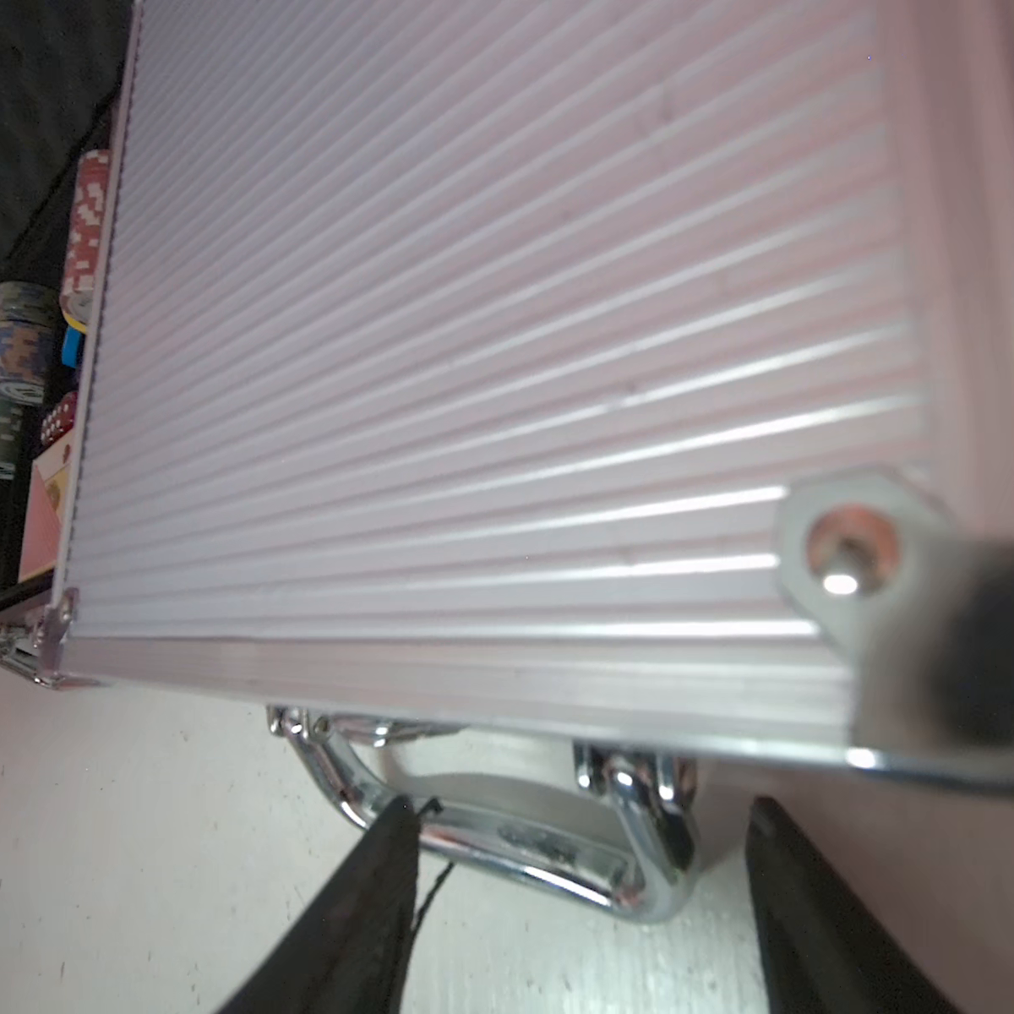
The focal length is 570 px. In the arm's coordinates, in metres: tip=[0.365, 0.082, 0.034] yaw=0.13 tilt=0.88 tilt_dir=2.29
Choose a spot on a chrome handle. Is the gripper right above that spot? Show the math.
Chrome handle: pixel (636, 881)
Where the gripper would land: (621, 814)
Offset right in the picture ≈ -0.004 m
Offset up in the picture ≈ -0.015 m
Picture right, in the arm's axes = (cos(yaw), sin(yaw)) = (cos(0.13), sin(0.13)) = (0.992, 0.130)
Picture up, in the arm's axes = (-sin(yaw), cos(yaw)) = (-0.130, 0.992)
Move = offset right × picture right + offset up × picture up = -0.004 × (0.992, 0.130) + (-0.015) × (-0.130, 0.992) = (-0.002, -0.015) m
New position = tip + move = (0.365, 0.082) + (-0.002, -0.015) = (0.363, 0.067) m
Distance to move = √((-0.002)² + (-0.015)²) = 0.015 m
Lined up (within 0.02 m)? 0.015 < 0.02, so yes
